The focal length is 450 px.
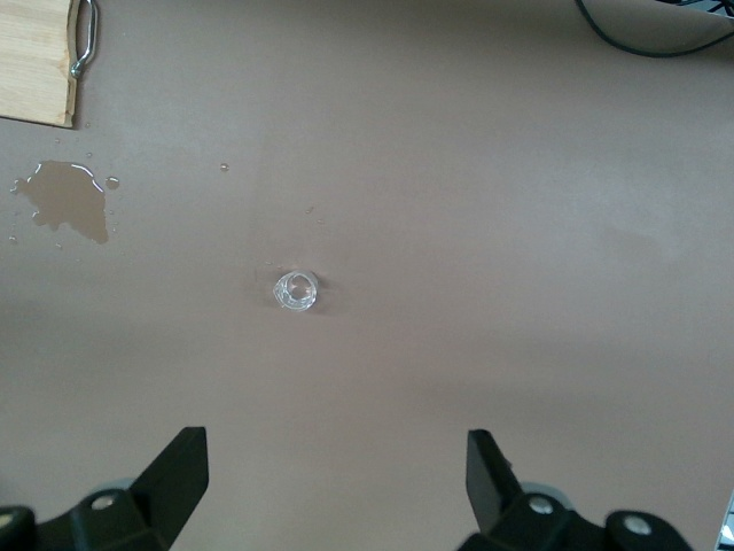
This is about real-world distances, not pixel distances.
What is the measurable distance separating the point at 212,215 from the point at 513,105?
1.361ft

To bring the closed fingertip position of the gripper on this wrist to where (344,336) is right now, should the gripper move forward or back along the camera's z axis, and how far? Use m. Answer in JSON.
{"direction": "forward", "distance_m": 0.442}

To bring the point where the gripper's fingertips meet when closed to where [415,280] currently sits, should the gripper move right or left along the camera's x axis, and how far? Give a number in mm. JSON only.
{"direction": "right", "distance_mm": 72}

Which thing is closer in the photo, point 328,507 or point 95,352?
point 95,352

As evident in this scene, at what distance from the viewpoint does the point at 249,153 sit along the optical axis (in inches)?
22.44

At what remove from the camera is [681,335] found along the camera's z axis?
24.26 inches

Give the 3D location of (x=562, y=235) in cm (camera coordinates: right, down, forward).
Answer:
(25.8, -5.6, 59.3)

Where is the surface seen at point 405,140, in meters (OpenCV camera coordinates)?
(0.046, -0.176, 0.572)

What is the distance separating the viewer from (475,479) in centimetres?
13.9

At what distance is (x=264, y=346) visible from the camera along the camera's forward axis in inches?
23.85

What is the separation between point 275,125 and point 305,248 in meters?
0.161

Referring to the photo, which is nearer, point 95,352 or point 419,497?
point 95,352

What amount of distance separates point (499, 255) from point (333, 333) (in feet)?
0.813

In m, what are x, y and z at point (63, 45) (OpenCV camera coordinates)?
(-0.370, -0.280, 0.532)

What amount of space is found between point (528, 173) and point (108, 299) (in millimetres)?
584

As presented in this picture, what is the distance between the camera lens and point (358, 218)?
0.585 meters

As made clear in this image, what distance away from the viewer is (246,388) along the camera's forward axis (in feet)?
2.013

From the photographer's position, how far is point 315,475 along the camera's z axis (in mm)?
634

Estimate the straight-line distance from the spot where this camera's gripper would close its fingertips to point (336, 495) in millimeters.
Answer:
541

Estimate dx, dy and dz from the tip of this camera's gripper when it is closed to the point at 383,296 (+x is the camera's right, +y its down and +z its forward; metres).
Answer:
(0.029, -0.034, 0.436)

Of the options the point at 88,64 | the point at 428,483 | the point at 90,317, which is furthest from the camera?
the point at 428,483

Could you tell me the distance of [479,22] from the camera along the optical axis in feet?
1.815

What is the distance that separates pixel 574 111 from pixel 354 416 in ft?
1.645

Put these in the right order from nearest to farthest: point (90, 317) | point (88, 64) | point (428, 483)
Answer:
point (88, 64) < point (90, 317) < point (428, 483)

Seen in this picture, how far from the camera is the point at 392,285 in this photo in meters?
0.598

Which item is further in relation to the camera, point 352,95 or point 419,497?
point 419,497

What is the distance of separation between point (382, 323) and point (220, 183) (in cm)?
28.2
